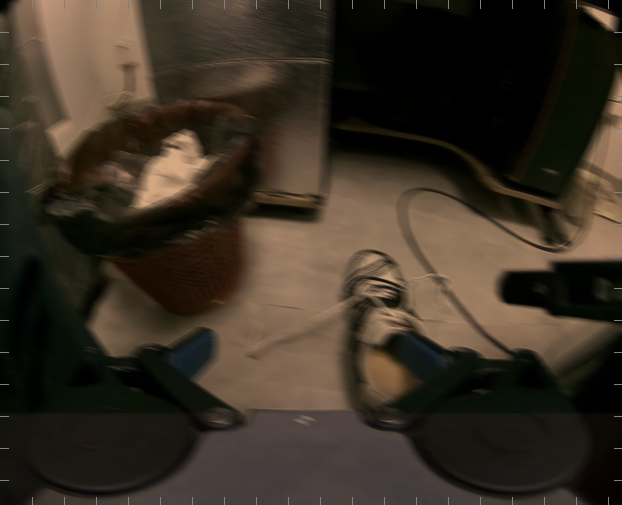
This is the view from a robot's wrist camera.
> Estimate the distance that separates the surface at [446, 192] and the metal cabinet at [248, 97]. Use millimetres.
541 mm.
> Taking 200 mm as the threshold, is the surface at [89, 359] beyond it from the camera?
No.
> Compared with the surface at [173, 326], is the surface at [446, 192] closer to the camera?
No.
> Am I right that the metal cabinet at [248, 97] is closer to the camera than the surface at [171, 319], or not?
Yes.
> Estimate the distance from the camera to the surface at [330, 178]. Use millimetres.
684 mm.
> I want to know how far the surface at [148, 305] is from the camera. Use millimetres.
463 mm.
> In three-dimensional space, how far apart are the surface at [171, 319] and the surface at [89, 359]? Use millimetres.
415 mm.
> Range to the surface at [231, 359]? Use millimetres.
417 mm.
